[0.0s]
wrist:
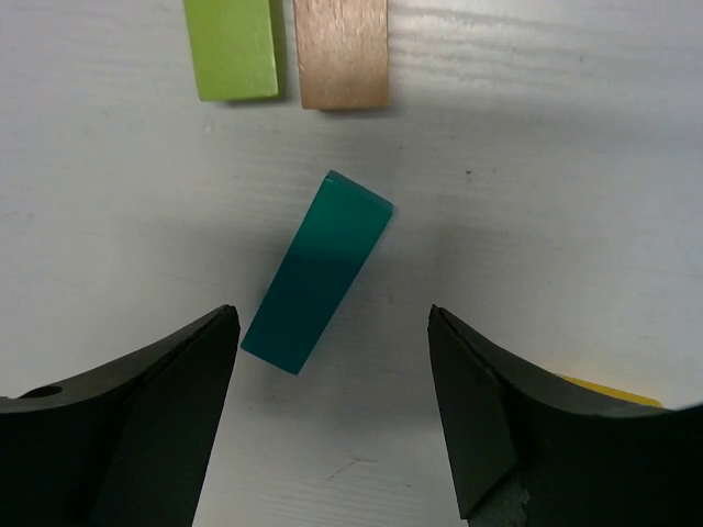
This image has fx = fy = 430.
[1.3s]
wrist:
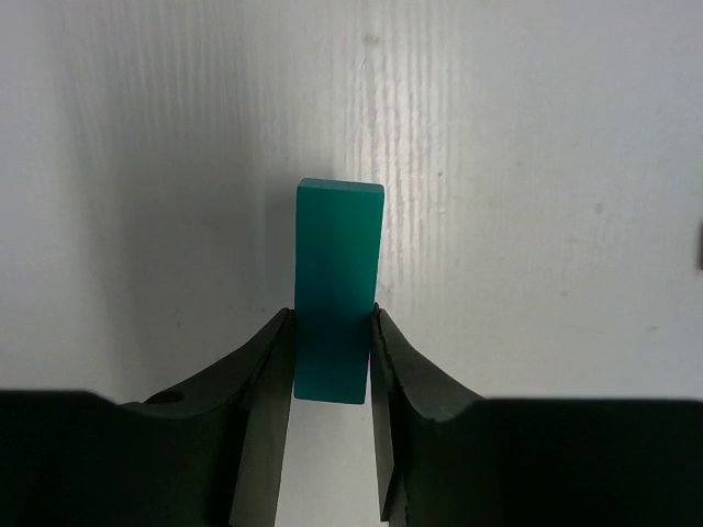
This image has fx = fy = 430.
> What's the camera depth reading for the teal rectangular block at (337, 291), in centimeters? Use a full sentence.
The depth of the teal rectangular block at (337, 291) is 13.4 cm.
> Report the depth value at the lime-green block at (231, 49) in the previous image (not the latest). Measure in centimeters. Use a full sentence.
The lime-green block at (231, 49) in the previous image (not the latest) appears at a camera distance of 11.9 cm.
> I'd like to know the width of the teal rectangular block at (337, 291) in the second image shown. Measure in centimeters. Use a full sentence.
Measured across, the teal rectangular block at (337, 291) in the second image shown comes to 2.5 cm.
